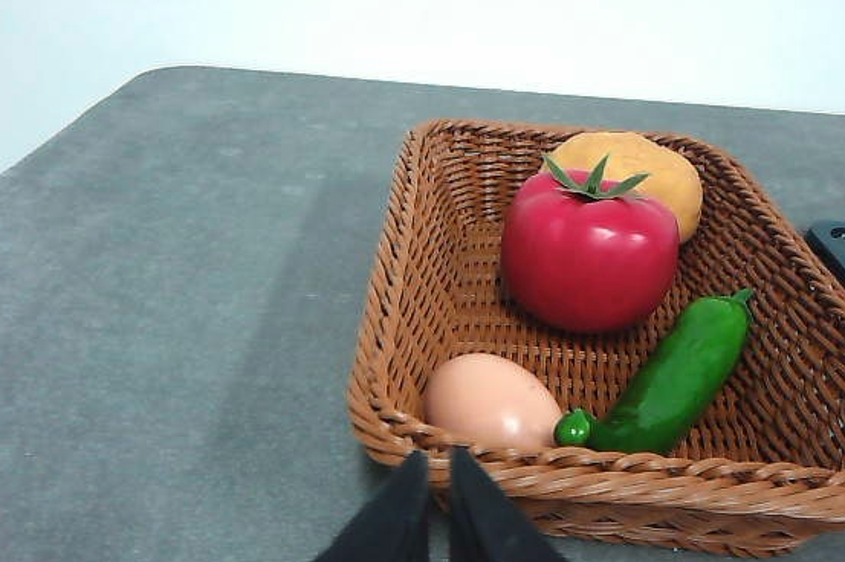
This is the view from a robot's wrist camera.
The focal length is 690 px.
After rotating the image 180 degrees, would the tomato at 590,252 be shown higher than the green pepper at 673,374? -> no
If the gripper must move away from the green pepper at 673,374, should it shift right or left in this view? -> left
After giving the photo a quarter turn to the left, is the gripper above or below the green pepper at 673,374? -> below
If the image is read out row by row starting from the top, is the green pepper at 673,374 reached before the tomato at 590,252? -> no
